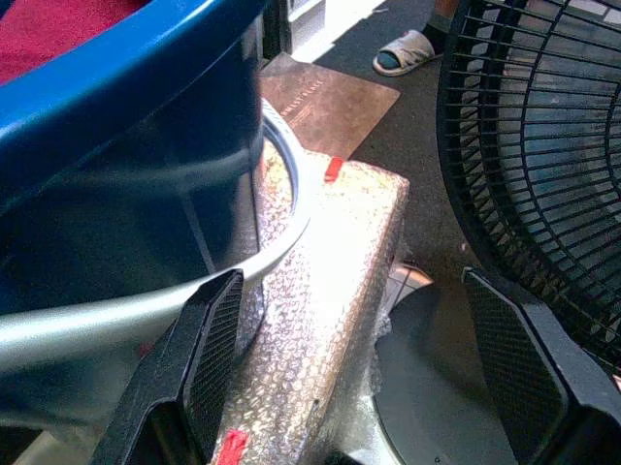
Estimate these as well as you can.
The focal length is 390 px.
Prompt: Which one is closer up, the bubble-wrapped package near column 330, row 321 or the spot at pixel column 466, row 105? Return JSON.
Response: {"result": "spot at pixel column 466, row 105"}

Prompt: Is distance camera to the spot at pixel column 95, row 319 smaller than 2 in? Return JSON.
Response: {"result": false}

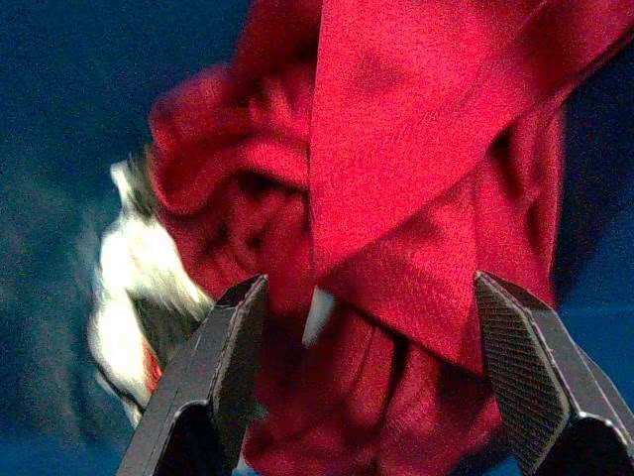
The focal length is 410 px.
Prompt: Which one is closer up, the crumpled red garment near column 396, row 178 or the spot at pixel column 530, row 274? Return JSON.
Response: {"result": "crumpled red garment near column 396, row 178"}

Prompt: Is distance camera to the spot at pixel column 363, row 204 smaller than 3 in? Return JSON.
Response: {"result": false}

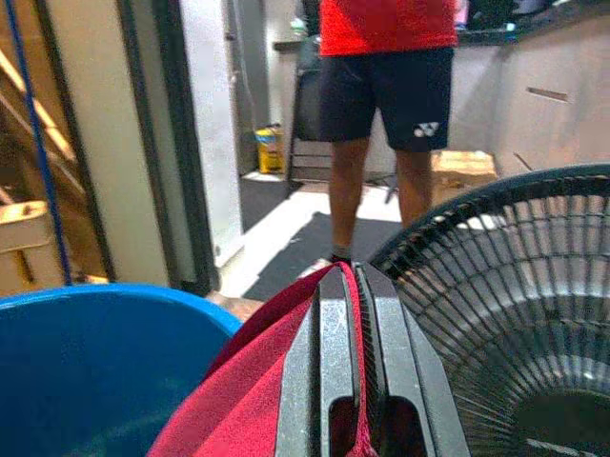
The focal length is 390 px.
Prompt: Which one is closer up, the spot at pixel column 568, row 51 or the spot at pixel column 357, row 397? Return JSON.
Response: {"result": "spot at pixel column 357, row 397"}

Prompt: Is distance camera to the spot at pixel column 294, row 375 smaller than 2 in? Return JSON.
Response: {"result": false}

